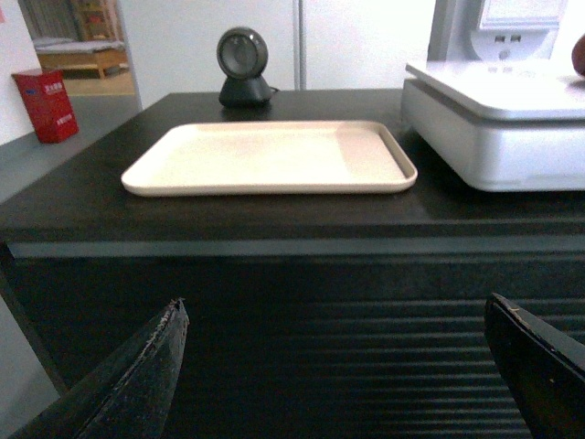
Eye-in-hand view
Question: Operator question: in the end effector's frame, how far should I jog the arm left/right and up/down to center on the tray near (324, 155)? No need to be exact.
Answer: 1 inch to the right, then 3 inches down

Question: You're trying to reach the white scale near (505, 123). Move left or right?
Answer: right

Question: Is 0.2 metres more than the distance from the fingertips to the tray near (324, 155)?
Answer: no

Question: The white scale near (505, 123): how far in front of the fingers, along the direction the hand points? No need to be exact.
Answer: 9 inches

